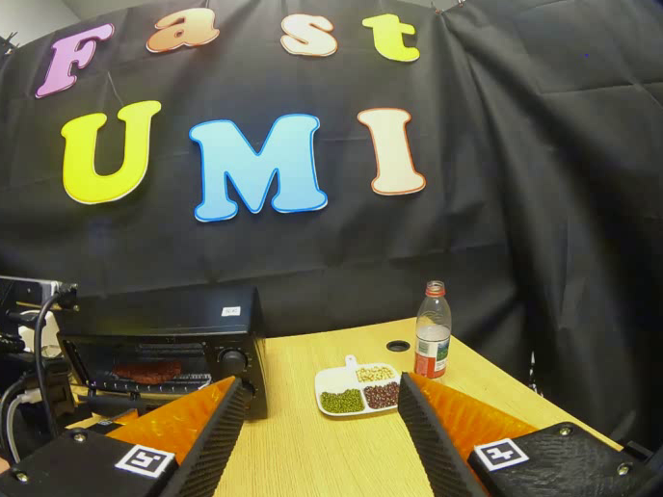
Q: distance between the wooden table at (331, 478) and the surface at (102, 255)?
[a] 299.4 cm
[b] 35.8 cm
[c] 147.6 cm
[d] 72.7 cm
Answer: d
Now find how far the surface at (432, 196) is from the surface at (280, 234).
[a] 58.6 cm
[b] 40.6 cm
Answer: b
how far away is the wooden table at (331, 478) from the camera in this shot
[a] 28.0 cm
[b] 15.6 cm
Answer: a
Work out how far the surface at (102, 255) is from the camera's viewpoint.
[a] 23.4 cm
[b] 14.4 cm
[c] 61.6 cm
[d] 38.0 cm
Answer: c
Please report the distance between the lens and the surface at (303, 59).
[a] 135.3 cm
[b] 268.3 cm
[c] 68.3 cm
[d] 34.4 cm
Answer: c
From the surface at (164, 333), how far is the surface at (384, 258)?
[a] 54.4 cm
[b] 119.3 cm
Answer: a
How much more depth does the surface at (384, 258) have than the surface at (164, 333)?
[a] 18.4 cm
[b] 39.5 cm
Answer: b
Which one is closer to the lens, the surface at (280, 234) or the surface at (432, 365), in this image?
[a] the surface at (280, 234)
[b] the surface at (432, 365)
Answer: b
